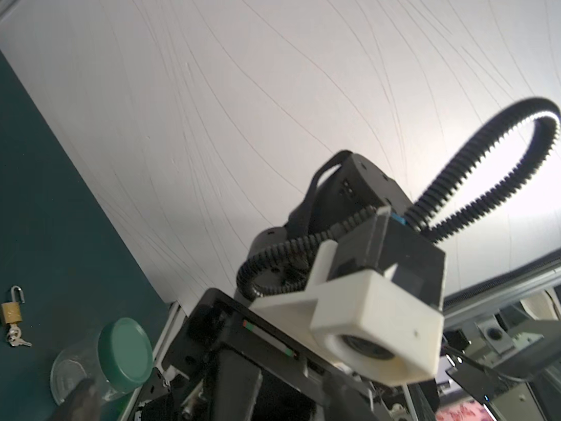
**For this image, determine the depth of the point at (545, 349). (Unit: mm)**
711

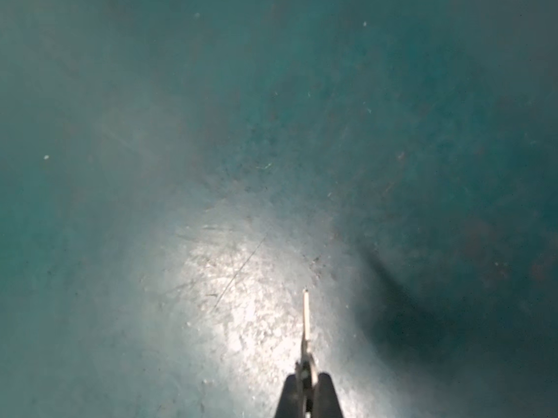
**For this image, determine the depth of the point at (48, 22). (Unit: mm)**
185

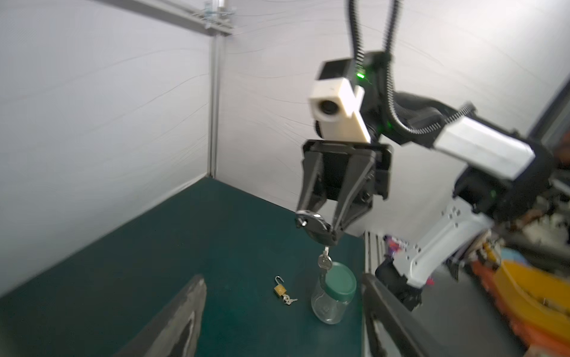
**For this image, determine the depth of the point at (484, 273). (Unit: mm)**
672

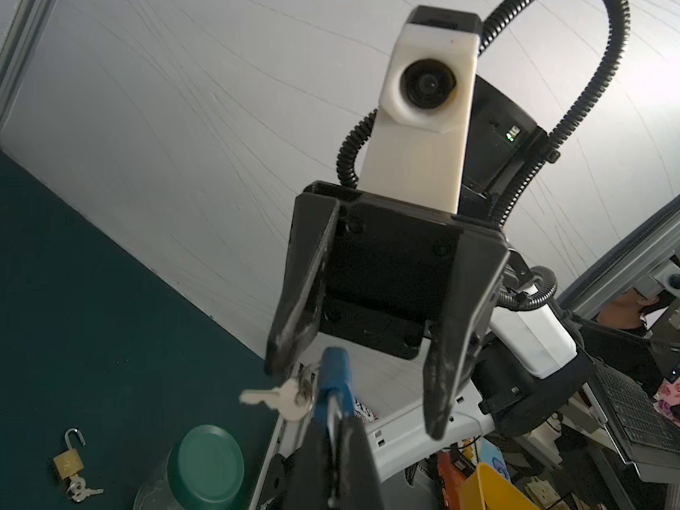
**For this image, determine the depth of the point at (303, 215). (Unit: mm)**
177

